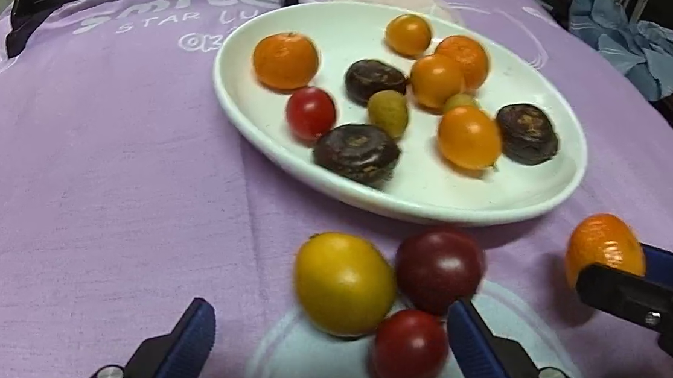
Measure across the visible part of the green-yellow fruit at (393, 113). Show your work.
True size ≈ 2.6 cm
Edge pixels: (371, 97), (407, 124)
Apparent size = √((407 − 371)² + (124 − 97)²) = 45 px
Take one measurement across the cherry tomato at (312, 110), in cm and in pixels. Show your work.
True size ≈ 2.8 cm
Edge pixels: (289, 128), (331, 96)
Apparent size = √((331 − 289)² + (128 − 96)²) = 53 px
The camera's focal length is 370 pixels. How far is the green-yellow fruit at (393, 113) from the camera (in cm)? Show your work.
Distance from the camera = focal length × true size / apparent size = 370 × 2.6 / 45 = 21.4 cm
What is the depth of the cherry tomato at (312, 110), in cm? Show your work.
Distance from the camera = focal length × true size / apparent size = 370 × 2.8 / 53 = 19.5 cm
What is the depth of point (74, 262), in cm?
14.4
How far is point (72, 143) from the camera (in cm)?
19.2
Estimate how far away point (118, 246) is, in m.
0.154
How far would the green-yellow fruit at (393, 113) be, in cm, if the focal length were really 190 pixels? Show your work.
Distance from the camera = focal length × true size / apparent size = 190 × 2.6 / 45 = 11.0 cm
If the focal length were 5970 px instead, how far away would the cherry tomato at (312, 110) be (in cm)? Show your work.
Distance from the camera = focal length × true size / apparent size = 5970 × 2.8 / 53 = 315.4 cm
